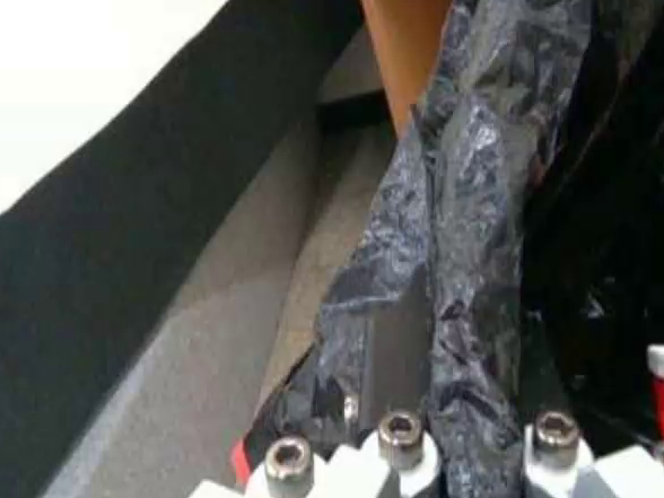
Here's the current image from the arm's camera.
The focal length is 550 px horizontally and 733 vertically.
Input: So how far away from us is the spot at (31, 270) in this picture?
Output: 13.5 inches
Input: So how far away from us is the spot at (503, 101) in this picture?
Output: 4.4 inches
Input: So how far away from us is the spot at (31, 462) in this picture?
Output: 13.5 inches
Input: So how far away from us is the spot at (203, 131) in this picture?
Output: 19.3 inches
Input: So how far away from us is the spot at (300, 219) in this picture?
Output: 32.5 inches
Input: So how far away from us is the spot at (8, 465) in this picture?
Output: 13.0 inches
